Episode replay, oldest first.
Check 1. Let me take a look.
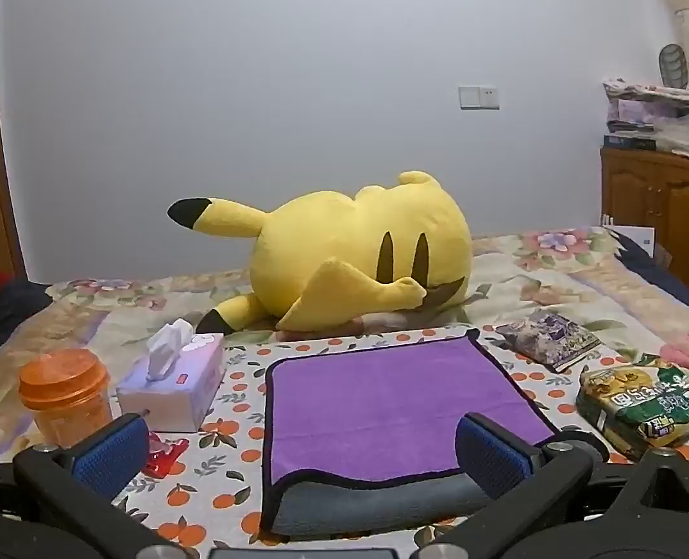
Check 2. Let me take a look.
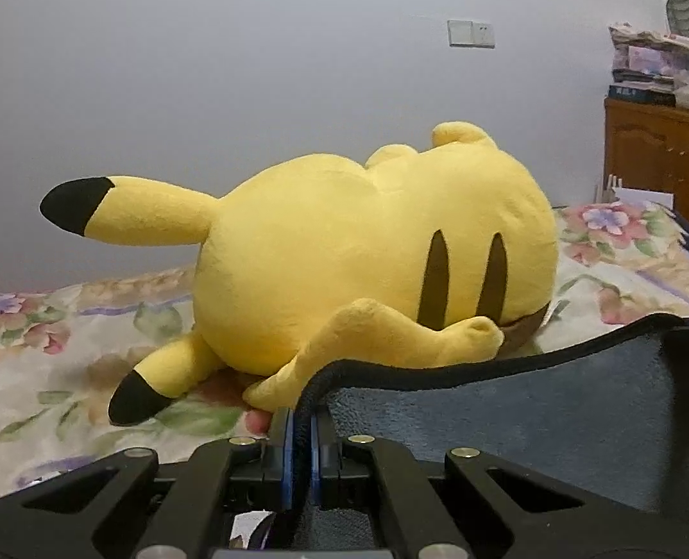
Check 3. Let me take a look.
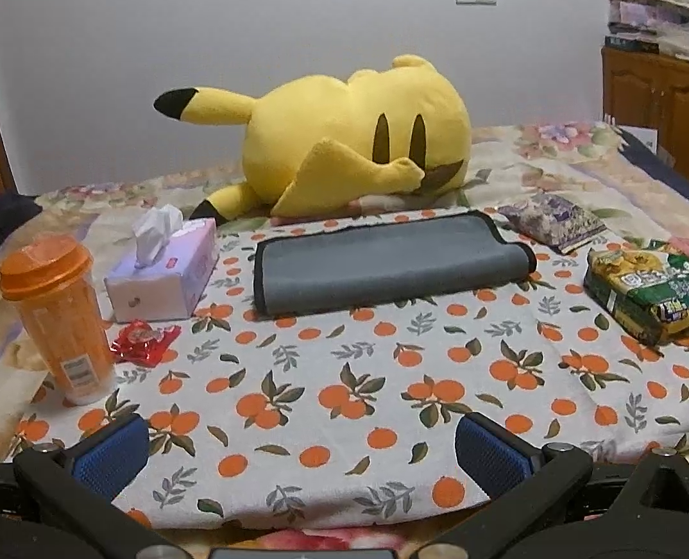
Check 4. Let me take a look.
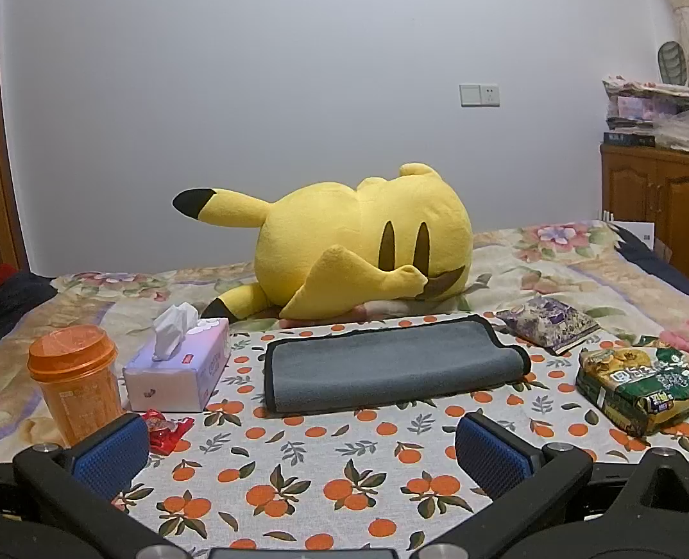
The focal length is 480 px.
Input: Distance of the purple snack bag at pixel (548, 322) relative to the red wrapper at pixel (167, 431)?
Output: The red wrapper at pixel (167, 431) and the purple snack bag at pixel (548, 322) sit about 19.5 inches from each other.
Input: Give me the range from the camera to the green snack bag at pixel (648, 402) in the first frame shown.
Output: From where the picture was taken, the green snack bag at pixel (648, 402) in the first frame shown is about 15.8 inches away.
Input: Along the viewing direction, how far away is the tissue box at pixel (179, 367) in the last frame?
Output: Relative to the camera, the tissue box at pixel (179, 367) in the last frame sits at a depth of 19.1 inches.
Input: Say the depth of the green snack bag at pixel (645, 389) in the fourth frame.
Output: Seen from the camera, the green snack bag at pixel (645, 389) in the fourth frame lies at a depth of 15.7 inches.
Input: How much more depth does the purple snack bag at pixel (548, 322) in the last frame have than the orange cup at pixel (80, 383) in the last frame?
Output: With the orange cup at pixel (80, 383) in the last frame set to zero depth, the purple snack bag at pixel (548, 322) in the last frame sits at 10.6 inches.
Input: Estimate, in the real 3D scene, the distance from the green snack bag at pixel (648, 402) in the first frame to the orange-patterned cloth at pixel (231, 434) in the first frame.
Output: A string stretched from the green snack bag at pixel (648, 402) in the first frame to the orange-patterned cloth at pixel (231, 434) in the first frame would measure 17.4 inches.
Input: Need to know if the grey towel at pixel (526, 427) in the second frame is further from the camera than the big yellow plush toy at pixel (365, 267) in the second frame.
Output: No
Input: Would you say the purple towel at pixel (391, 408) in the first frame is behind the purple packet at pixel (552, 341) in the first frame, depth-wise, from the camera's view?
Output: No
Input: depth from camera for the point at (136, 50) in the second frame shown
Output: The depth at the point at (136, 50) in the second frame shown is 47.4 inches.
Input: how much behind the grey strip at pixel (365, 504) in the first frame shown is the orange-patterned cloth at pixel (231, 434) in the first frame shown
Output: Along the optical axis, the orange-patterned cloth at pixel (231, 434) in the first frame shown is offset behind the grey strip at pixel (365, 504) in the first frame shown by 5.3 inches.
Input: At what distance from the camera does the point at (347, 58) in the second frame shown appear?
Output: The camera is separated from the point at (347, 58) in the second frame shown by 53.6 inches.
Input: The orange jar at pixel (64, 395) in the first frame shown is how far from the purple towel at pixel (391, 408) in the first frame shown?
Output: Measured point to point, the purple towel at pixel (391, 408) in the first frame shown and the orange jar at pixel (64, 395) in the first frame shown are 13.3 inches apart.
